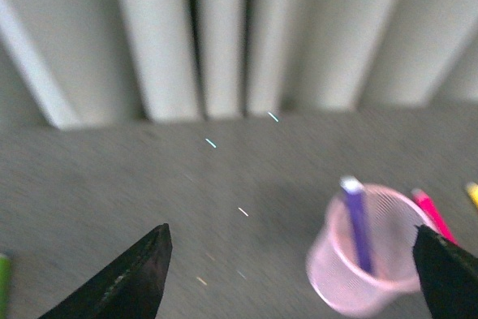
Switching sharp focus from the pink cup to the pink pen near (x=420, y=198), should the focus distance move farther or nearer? Farther.
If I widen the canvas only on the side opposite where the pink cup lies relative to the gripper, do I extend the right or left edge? Left.
